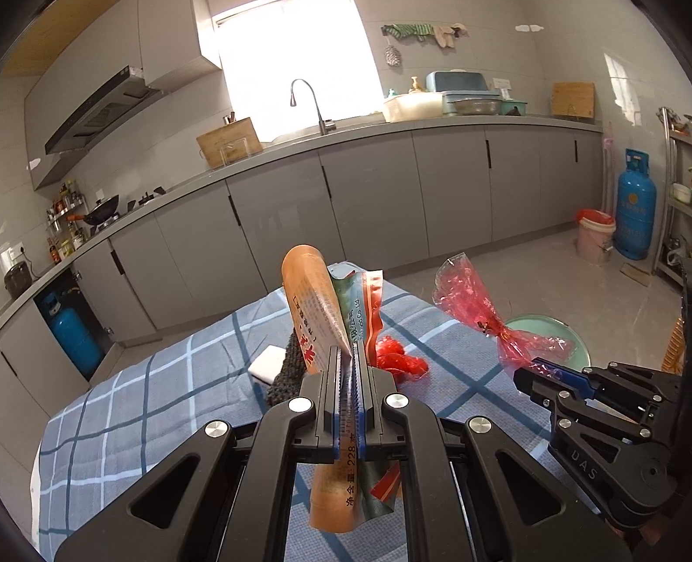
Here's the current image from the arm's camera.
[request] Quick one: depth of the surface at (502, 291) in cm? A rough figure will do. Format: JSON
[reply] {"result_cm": 111}
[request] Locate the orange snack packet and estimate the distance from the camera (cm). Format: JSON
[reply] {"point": [322, 320], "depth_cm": 13}
